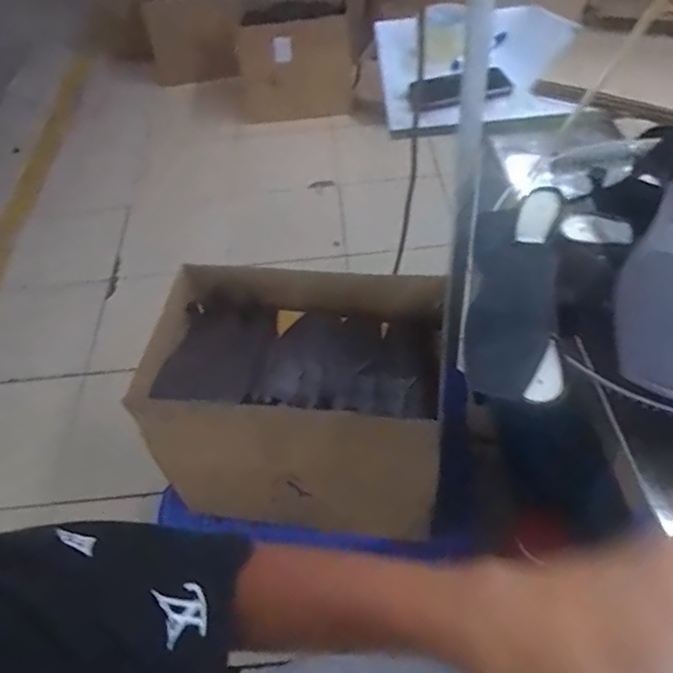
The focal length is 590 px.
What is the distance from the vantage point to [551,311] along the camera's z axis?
1.906ft

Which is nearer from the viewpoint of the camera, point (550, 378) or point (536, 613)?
point (536, 613)

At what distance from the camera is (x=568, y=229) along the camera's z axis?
641 millimetres

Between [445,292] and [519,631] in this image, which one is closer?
[519,631]

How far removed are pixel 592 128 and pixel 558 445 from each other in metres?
0.481

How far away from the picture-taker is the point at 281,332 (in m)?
0.988

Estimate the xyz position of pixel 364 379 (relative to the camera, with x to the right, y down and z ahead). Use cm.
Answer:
(4.5, 6.8, 93.3)

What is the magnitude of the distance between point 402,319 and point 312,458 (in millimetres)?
274

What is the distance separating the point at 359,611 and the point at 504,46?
101.2cm

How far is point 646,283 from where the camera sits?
494mm

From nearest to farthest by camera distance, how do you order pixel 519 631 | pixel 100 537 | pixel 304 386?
pixel 519 631 < pixel 100 537 < pixel 304 386

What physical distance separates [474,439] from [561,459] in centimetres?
12.2

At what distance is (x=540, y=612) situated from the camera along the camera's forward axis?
0.282m

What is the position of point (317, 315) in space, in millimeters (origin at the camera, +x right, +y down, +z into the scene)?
(-33, -36, 1019)

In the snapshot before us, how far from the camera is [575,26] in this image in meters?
1.065

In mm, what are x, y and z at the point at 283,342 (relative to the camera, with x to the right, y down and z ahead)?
(-88, 10, 975)

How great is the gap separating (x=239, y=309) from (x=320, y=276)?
152 millimetres

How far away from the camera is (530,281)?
60.4 centimetres

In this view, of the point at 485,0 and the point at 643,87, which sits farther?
the point at 643,87

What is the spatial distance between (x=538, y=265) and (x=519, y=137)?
1.299 ft

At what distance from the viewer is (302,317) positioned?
3.352 ft

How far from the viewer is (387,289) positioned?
3.277ft

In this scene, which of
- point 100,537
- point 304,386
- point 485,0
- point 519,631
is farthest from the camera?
point 304,386
